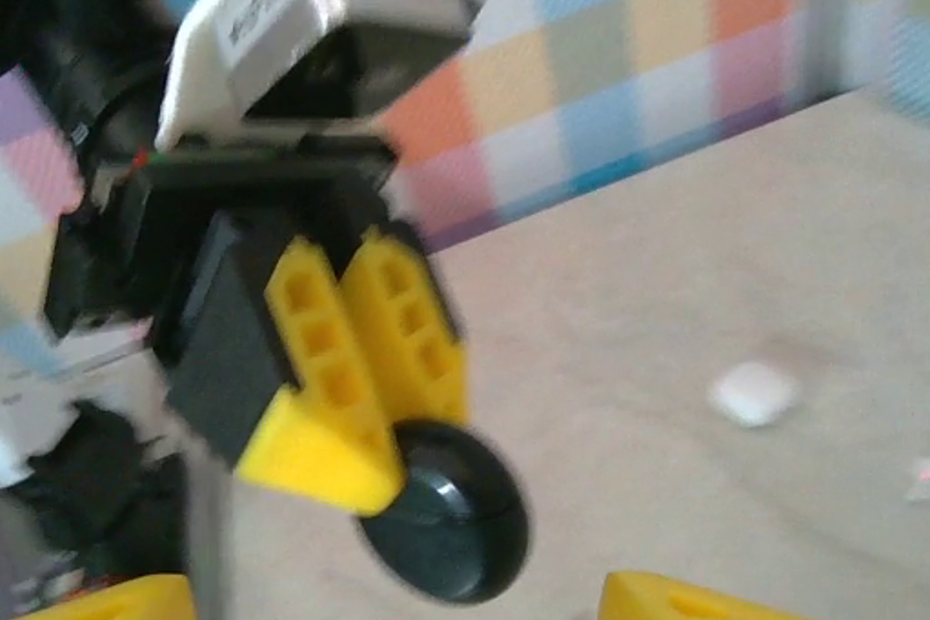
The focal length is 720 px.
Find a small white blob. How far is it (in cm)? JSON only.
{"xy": [756, 391], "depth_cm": 47.3}
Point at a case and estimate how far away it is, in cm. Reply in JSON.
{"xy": [448, 513], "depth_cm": 16.2}
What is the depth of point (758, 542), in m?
0.420
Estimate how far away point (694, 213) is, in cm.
66.1
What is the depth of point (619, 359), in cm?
56.1
